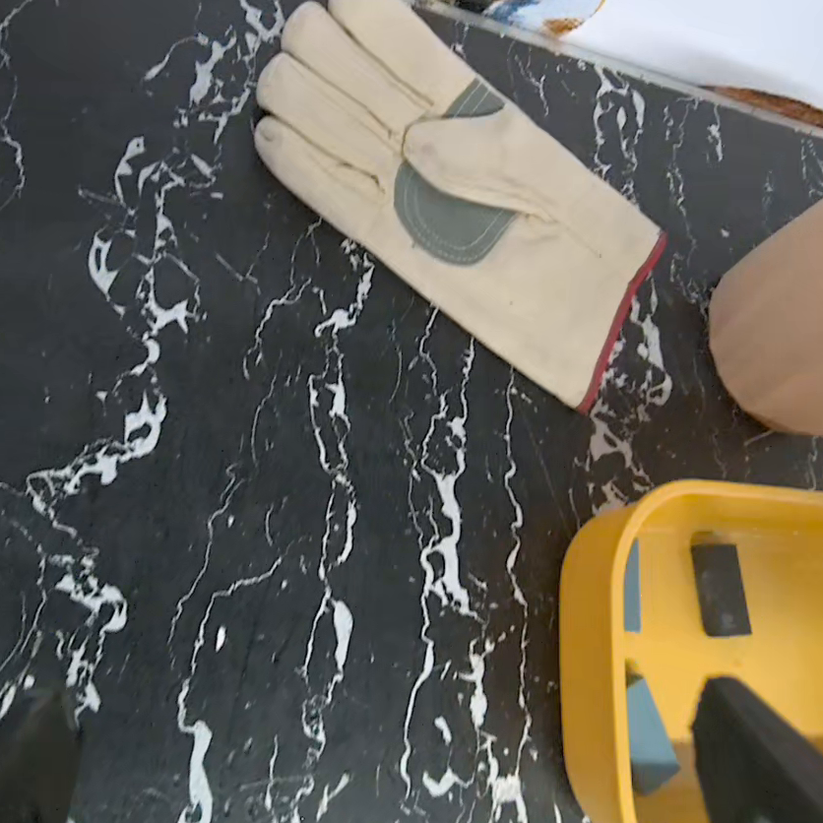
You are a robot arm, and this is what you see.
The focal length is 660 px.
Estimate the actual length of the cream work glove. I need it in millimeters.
Approximately 242 mm.

